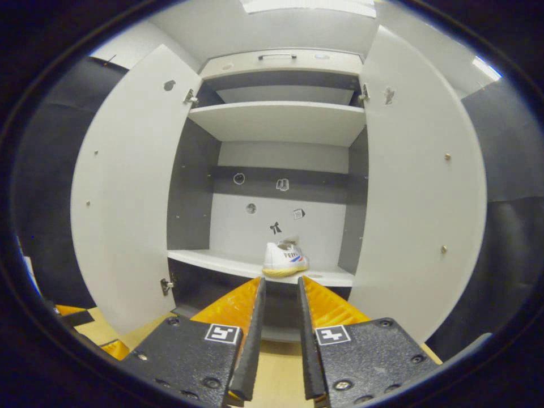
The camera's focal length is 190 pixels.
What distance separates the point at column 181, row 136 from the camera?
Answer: 43.8 centimeters.
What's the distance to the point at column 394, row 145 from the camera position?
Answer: 21.3 centimeters.
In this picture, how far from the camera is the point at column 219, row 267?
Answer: 38.1 centimeters.
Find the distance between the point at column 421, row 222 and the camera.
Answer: 14.1 centimeters.
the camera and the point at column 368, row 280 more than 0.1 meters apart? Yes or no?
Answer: Yes.
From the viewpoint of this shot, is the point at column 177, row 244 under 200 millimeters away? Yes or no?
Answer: No.
